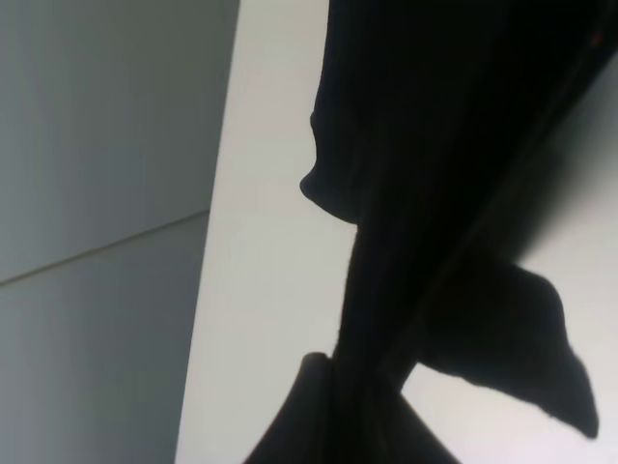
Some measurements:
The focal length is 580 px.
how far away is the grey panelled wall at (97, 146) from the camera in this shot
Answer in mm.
512
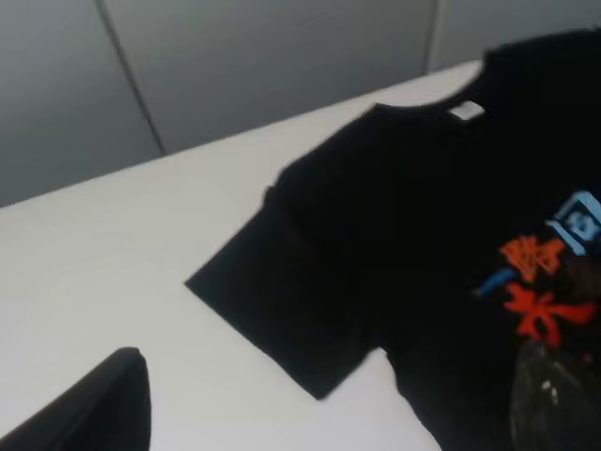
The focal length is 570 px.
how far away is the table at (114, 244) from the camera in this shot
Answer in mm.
575
